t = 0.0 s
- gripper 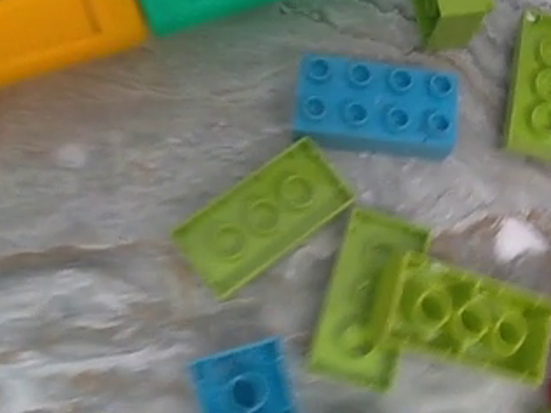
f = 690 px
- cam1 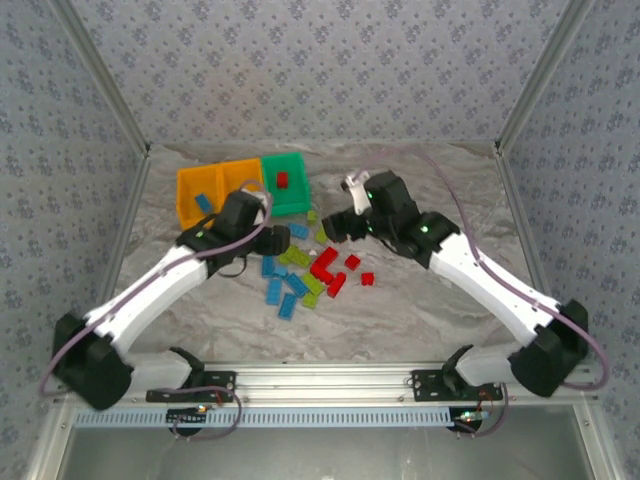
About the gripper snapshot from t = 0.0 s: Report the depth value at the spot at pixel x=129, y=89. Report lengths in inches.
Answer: The camera sees the spot at pixel x=129, y=89 at a depth of 11.2 inches.
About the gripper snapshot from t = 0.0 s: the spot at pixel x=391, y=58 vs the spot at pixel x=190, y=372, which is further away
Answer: Of the spot at pixel x=391, y=58 and the spot at pixel x=190, y=372, the more remote from the camera is the spot at pixel x=391, y=58.
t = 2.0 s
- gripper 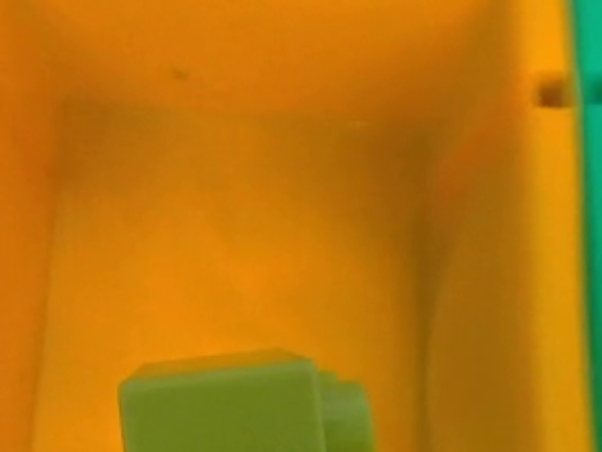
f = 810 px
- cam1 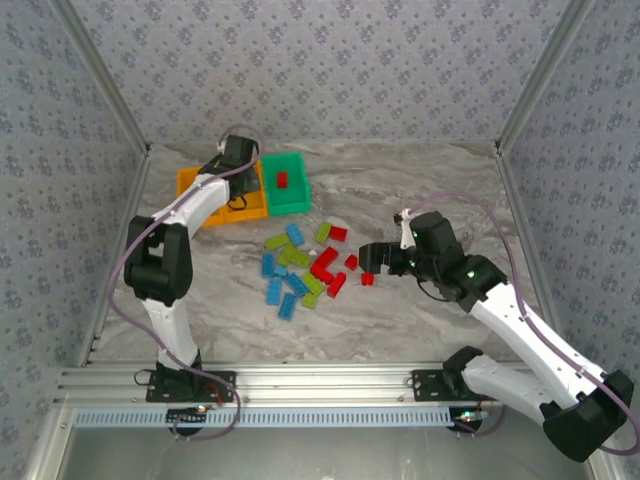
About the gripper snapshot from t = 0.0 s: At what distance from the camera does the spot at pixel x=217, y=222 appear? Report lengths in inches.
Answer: The spot at pixel x=217, y=222 sits 10.4 inches from the camera.
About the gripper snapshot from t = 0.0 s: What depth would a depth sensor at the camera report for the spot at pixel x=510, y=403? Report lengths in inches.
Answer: In camera coordinates, the spot at pixel x=510, y=403 has a depth of 10.0 inches.
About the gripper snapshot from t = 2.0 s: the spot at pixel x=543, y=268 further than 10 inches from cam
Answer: no
